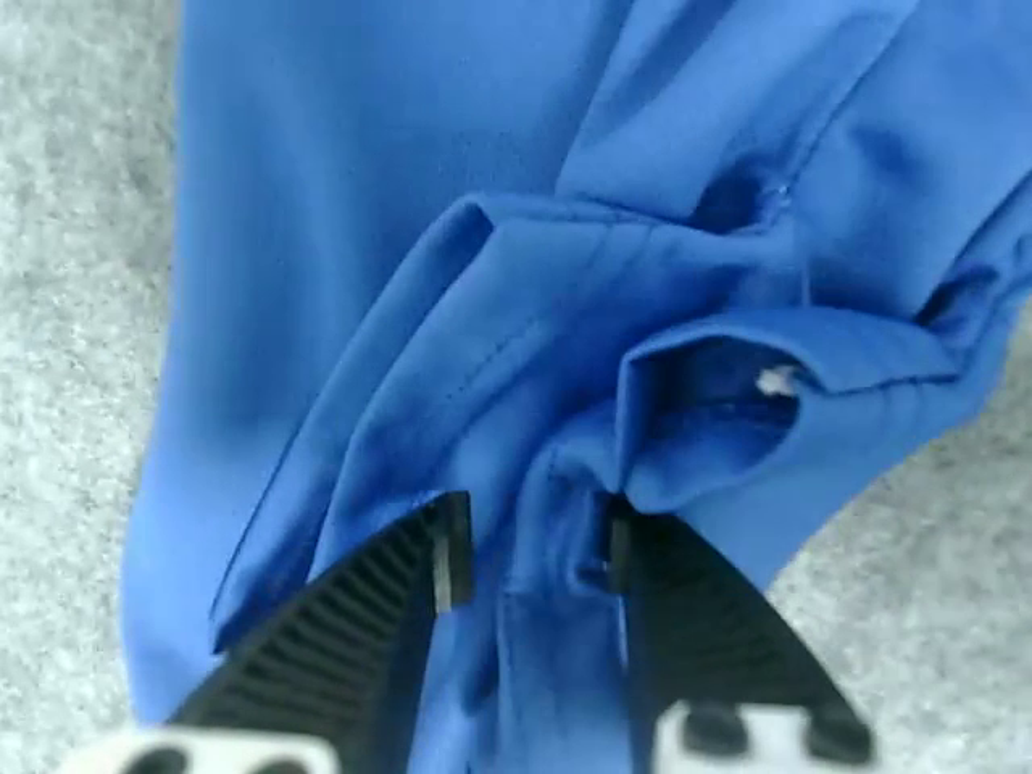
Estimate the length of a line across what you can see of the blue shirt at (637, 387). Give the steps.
True size ≈ 14.1 cm
Opposite edges: (162, 387), (990, 387)
Apparent size = 990 − 162 = 828 px
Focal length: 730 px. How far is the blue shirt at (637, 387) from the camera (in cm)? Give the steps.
Distance = focal length × true size ÷ apparent size = 730 × 14.1 ÷ 828 = 12.4 cm
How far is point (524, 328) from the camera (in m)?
0.120
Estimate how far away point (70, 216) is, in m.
0.135
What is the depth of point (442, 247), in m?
0.119
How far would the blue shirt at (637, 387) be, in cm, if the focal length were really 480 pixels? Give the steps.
Distance = focal length × true size ÷ apparent size = 480 × 14.1 ÷ 828 = 8.2 cm
